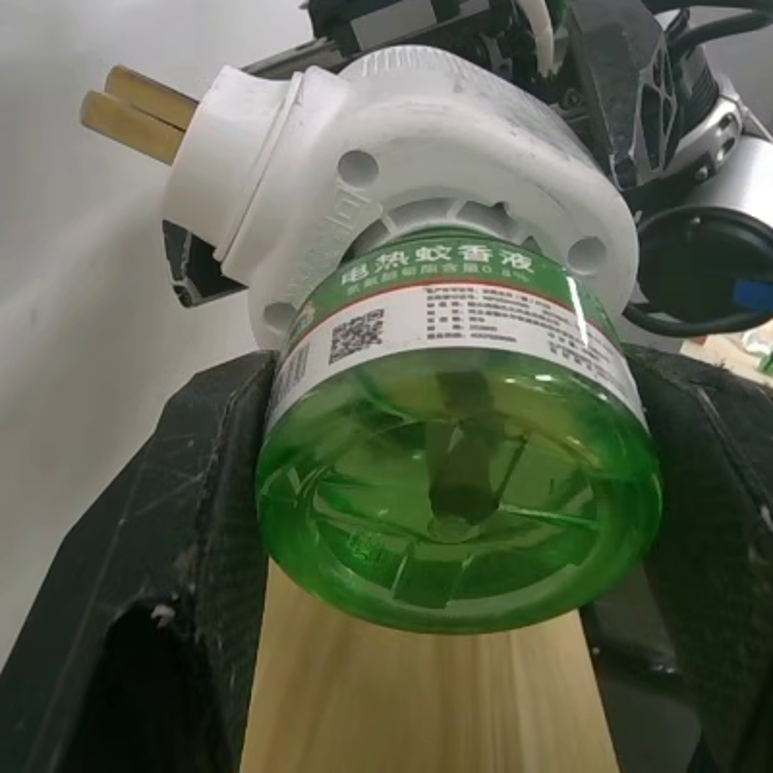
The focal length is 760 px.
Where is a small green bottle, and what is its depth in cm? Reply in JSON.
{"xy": [460, 474], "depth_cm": 7.8}
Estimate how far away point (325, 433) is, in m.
0.074
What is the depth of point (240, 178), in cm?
10.9
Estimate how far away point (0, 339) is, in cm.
23.0
